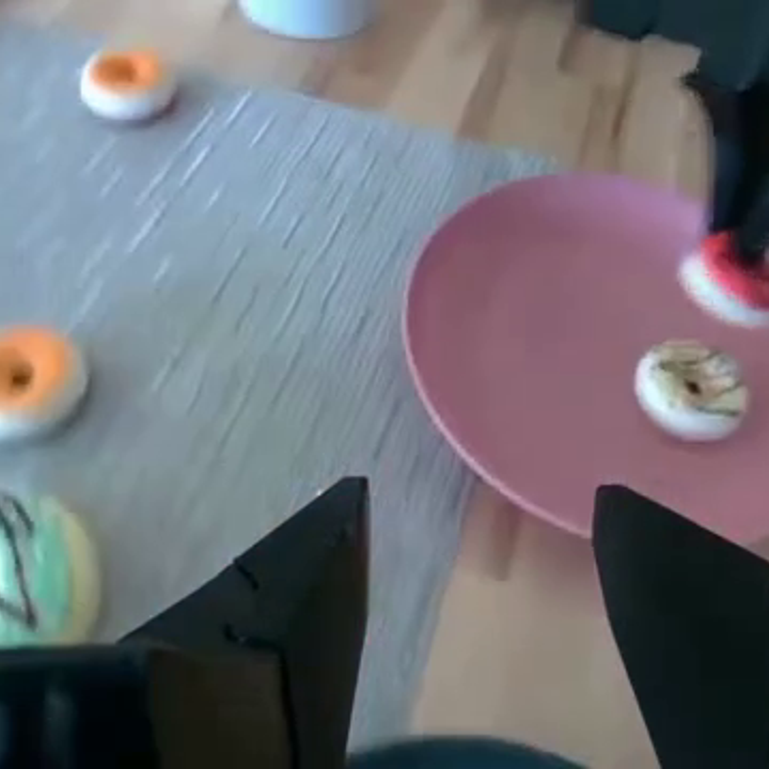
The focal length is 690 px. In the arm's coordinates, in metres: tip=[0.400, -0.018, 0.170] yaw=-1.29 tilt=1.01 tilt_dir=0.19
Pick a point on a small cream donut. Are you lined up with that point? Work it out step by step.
Small cream donut: pixel (693, 389)
Spot straight below the gripper: (398, 728)
Error right in the picture ≈ 0.119 m
Error up in the picture ≈ 0.127 m
Picture right, in the arm's axes = (cos(yaw), sin(yaw)) = (cos(-1.29), sin(-1.29)) = (0.277, -0.961)
Picture up, in the arm's axes = (-sin(yaw), cos(yaw)) = (0.961, 0.277)
Move = error right · picture right + error up · picture up = 0.119 · (0.277, -0.961) + 0.127 · (0.961, 0.277) = (0.155, -0.079) m
Target = tip + move = (0.400, -0.018) + (0.155, -0.079) = (0.555, -0.097) m
Length of the move = √(0.155² + (-0.079)²) = 0.174 m
Lined up (within 0.02 m)? 0.174 ≥ 0.02, so no
